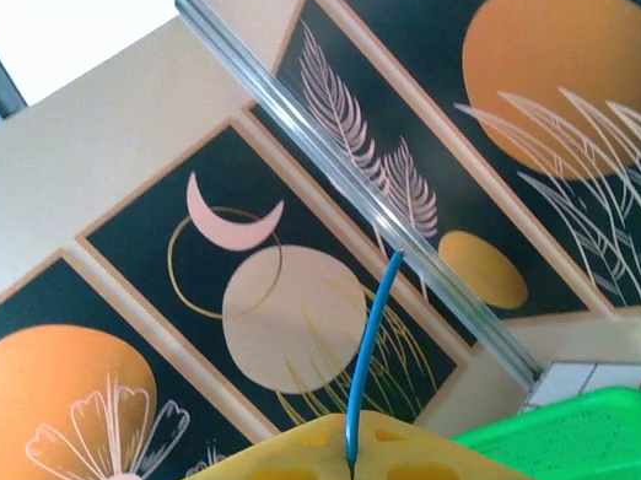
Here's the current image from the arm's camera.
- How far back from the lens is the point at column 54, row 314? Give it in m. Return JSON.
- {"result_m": 0.723}
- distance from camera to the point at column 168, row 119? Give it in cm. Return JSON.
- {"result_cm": 83.4}
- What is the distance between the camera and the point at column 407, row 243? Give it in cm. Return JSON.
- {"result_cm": 89.6}
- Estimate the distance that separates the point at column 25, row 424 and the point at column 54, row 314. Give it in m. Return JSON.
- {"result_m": 0.156}
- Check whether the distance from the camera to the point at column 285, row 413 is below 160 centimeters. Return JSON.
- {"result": true}
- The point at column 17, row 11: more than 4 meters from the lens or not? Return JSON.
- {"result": false}
